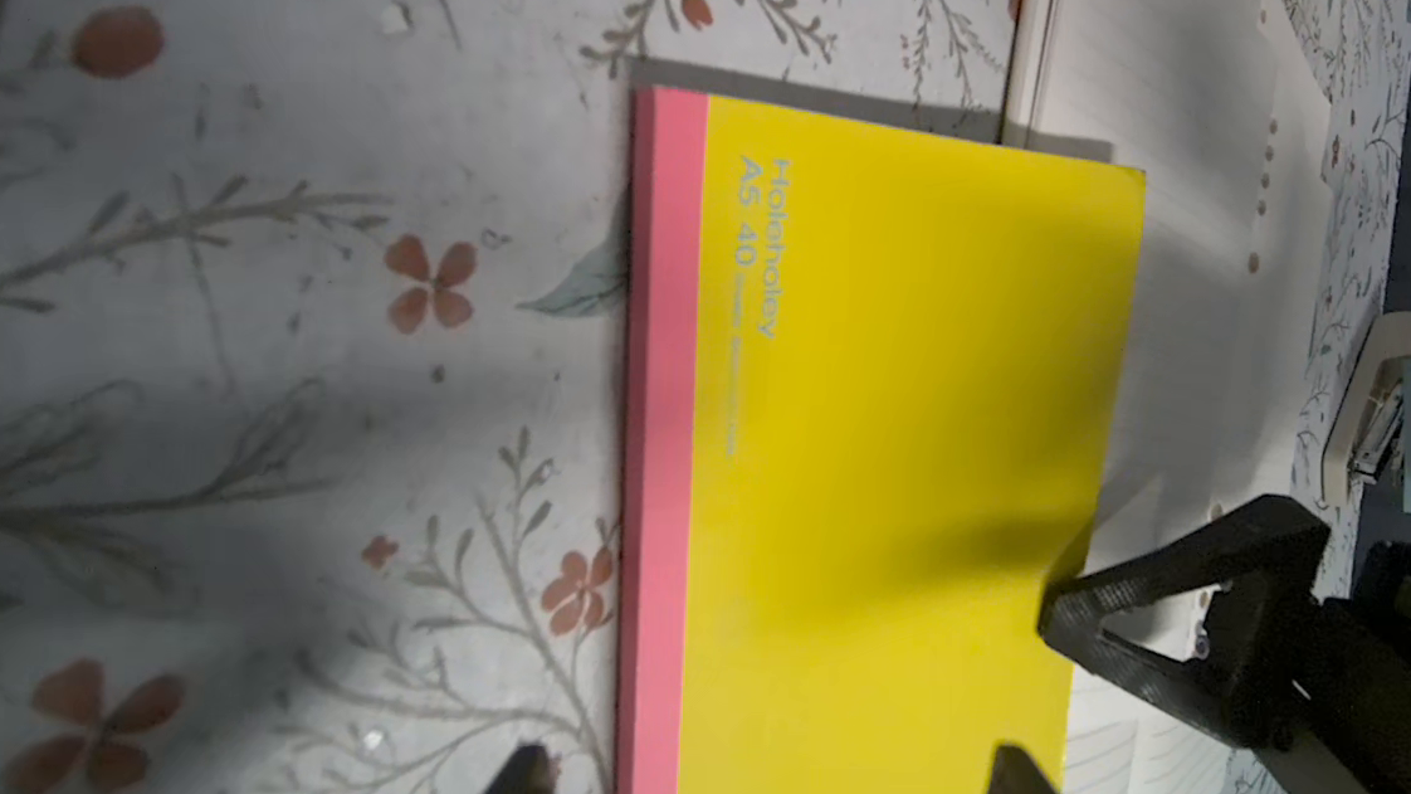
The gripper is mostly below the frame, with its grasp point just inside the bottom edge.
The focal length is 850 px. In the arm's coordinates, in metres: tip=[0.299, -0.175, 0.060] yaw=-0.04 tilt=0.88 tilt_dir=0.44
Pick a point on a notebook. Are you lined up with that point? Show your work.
Notebook: pixel (882, 285)
Where the gripper would land if it went straight down: (548, 655)
Gap right in the picture ≈ 0.065 m
Gap up in the picture ≈ 0.049 m
Picture right, in the arm's axes = (cos(yaw), sin(yaw)) = (cos(-0.04), sin(-0.04)) = (0.999, -0.040)
Picture up, in the arm's axes = (-sin(yaw), cos(yaw)) = (0.040, 0.999)
Move = gap right × picture right + gap up × picture up = 0.065 × (0.999, -0.040) + 0.049 × (0.040, 0.999) = (0.067, 0.046) m
Target = tip + move = (0.299, -0.175) + (0.067, 0.046) = (0.366, -0.129) m
Length of the move = √(0.067² + 0.046²) = 0.081 m
Lined up (within 0.02 m)? 0.081 ≥ 0.02, so no
